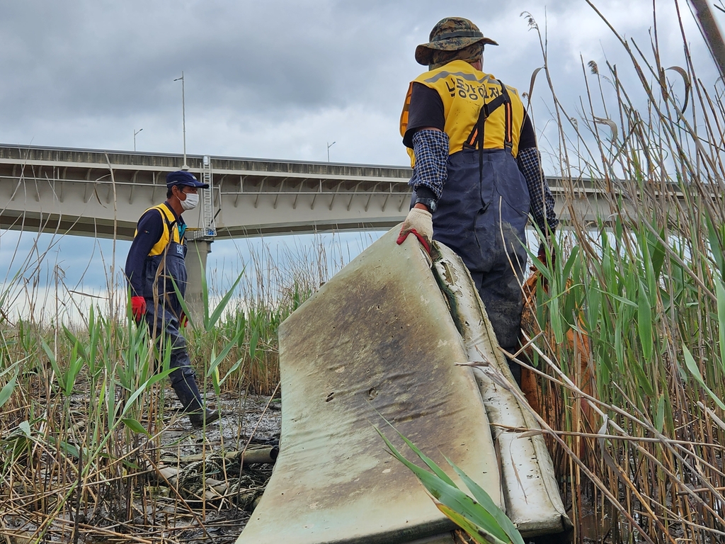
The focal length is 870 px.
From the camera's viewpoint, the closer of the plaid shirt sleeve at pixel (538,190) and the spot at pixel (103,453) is the spot at pixel (103,453).
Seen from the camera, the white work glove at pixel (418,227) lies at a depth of three hundred sixty-three centimetres.
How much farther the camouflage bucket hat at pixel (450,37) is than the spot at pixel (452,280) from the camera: sixty-one centimetres.
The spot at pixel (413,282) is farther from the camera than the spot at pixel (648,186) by fifty-seven centimetres.
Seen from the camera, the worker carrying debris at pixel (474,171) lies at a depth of three hundred ninety-one centimetres.
